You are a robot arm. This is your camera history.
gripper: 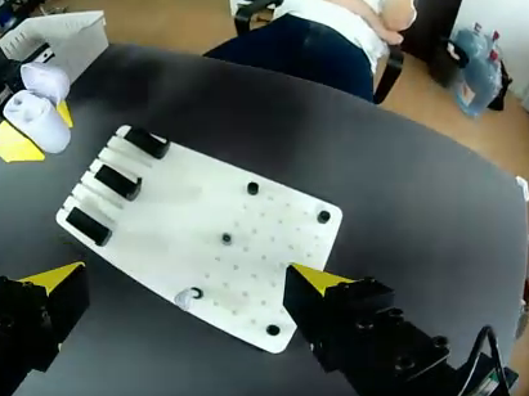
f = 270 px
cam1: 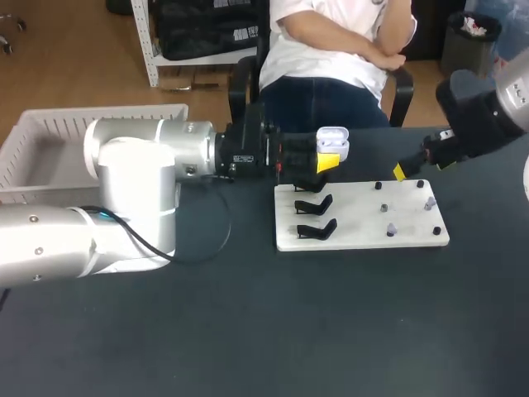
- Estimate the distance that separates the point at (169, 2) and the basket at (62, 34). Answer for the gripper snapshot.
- Around 80 inches, point to point.
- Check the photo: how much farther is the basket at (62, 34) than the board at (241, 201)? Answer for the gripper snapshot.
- About 5 inches.
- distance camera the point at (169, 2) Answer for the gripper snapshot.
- Around 74 inches.
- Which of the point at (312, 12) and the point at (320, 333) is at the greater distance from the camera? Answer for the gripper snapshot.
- The point at (312, 12), by depth.
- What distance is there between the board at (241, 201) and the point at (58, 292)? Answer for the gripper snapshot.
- Best guess: 9 inches.
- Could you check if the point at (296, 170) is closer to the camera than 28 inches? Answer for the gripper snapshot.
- yes
